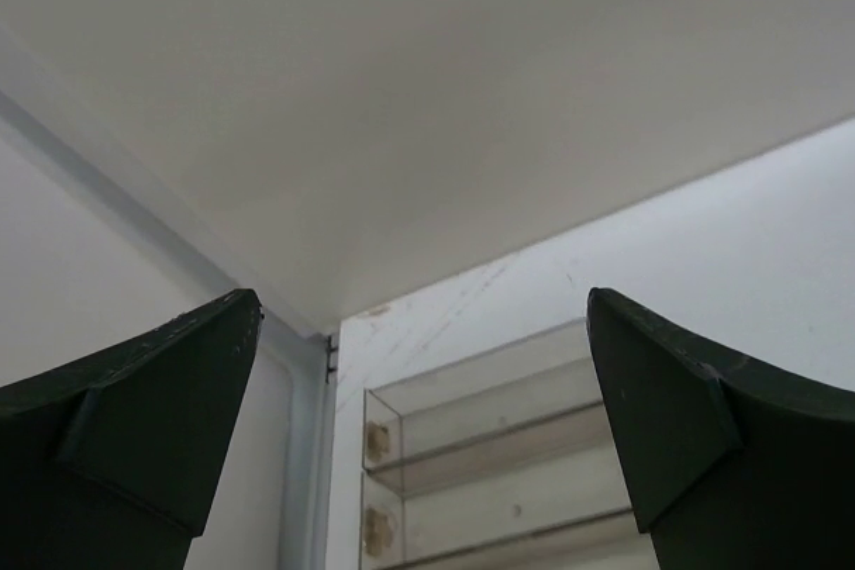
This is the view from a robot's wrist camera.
- Project the fingertip-to-organizer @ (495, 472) vector onto the approach axis: how long is it, in cm? Just the number.
= 6.5
- how much left or right till im lined up with the organizer
(Unit: cm)
= right: 5.4
